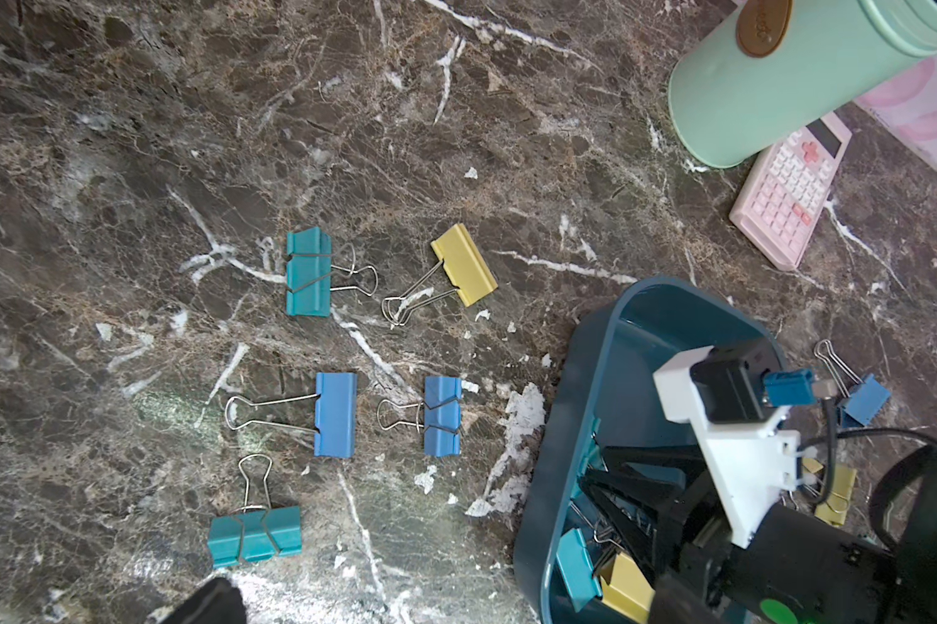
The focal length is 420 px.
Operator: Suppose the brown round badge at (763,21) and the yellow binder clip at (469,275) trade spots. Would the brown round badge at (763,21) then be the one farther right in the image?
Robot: No
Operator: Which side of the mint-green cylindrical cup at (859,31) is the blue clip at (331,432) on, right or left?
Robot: Left
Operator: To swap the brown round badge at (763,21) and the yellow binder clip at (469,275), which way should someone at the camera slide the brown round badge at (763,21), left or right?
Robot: Left
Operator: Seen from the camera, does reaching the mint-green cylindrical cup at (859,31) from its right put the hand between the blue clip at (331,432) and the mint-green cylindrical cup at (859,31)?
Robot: No
